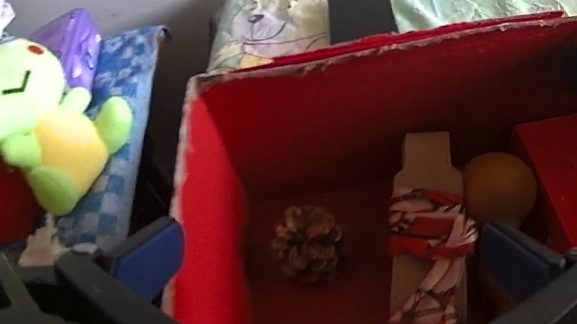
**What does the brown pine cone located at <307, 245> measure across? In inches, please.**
I'd estimate 1.8 in.

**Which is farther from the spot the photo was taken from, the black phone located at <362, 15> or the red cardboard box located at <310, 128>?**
The black phone, I'd say.

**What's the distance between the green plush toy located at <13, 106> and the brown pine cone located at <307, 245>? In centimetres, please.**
Around 28.3 cm.

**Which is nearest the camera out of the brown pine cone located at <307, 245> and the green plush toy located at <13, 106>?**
Should be the brown pine cone.

